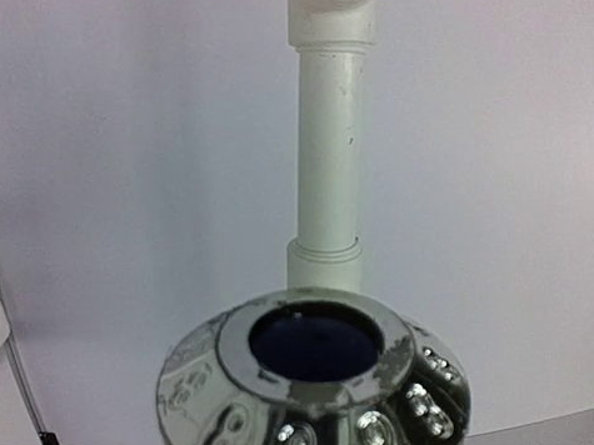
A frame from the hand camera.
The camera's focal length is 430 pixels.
[request] How far away does the spot at pixel (169, 140) sit from the point where this was shot?
[reply] Approx. 458 mm
[request] Estimate depth: the spot at pixel (91, 99).
[reply] Approx. 440 mm
[request] how far behind the spot at pixel (379, 28), depth-wise, is the spot at pixel (148, 390)?
[reply] Approx. 94 mm
